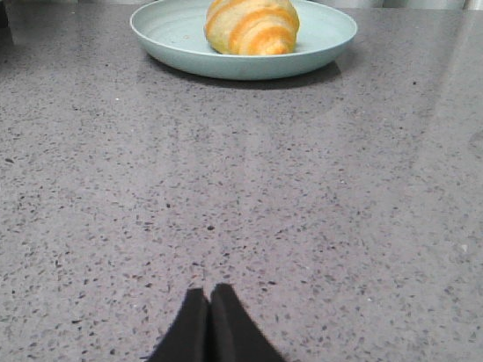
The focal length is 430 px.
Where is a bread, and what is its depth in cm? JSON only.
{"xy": [252, 25], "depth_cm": 35.0}
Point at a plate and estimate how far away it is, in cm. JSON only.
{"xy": [174, 36], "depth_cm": 43.2}
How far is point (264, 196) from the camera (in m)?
0.23
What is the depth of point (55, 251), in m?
0.19
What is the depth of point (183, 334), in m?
0.09
